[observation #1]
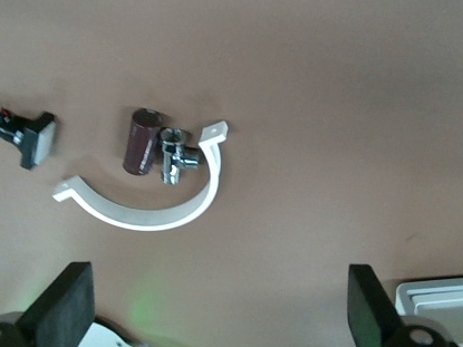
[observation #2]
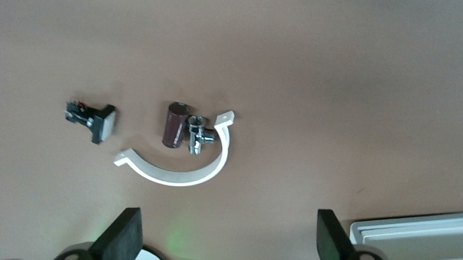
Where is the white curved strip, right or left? left
